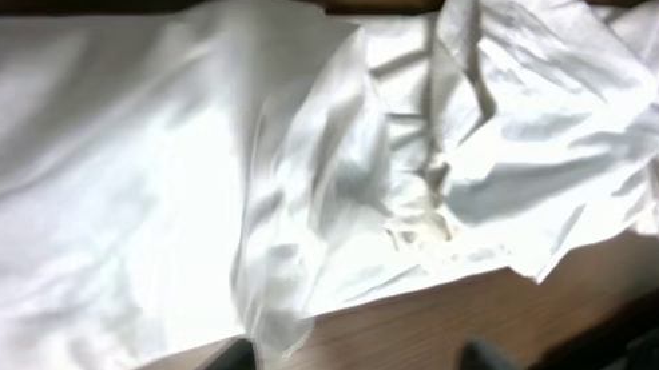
Operator: In the wrist view, how should the gripper be shifted to sit in line with the shirt seen at (130, 206)?
Robot: 0.082 m left and 0.004 m up
Operator: How far ahead of the fingertips, along the gripper's axis, is the shirt seen at (130, 206)?
Robot: 0.069 m
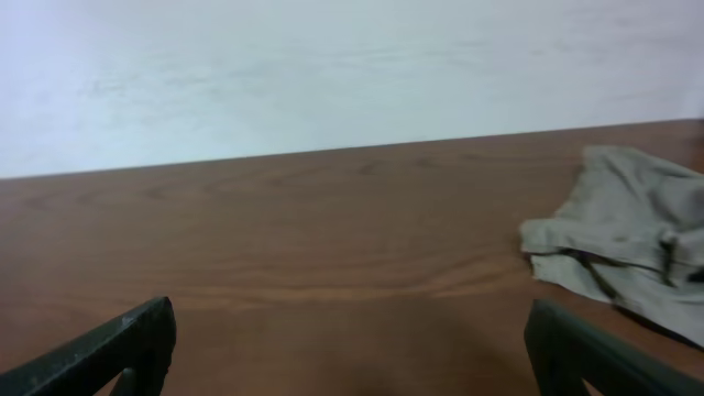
Operator: How far ahead of the fingertips, along the gripper's axis, is the khaki garment seen at (625, 226)?
Robot: 0.185 m
